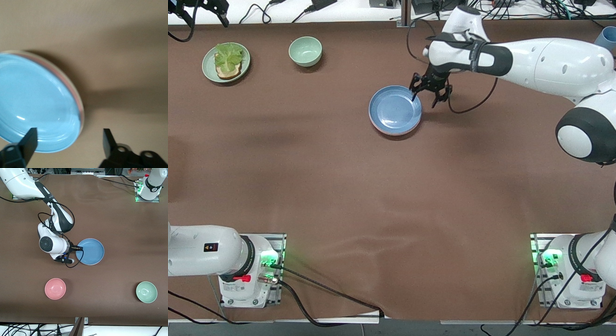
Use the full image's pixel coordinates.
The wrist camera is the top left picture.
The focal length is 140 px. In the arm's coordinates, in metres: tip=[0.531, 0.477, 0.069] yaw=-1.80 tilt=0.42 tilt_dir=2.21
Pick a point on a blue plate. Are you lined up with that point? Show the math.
Blue plate: at (19, 101)
Going straight down, the gripper lands at: (81, 111)
Gap right in the picture ~ -0.120 m
Gap up in the picture ~ -0.008 m (measured parallel to the ground, though from here the point appears above the landing spot)
Picture right, in the arm's axes = (cos(yaw), sin(yaw)) = (cos(-1.80), sin(-1.80)) = (-0.227, -0.974)
Picture up, in the arm's axes = (-sin(yaw), cos(yaw)) = (0.974, -0.227)
Move = gap right * picture right + gap up * picture up = -0.120 * (-0.227, -0.974) + (-0.008) * (0.974, -0.227) = (0.019, 0.119) m
Goal = tip + move = (0.531, 0.477) + (0.019, 0.119) = (0.550, 0.596) m
Length of the move = sqrt(0.019**2 + 0.119**2) = 0.121 m
Lined up (within 0.02 m)? 0.121 >= 0.02, so no
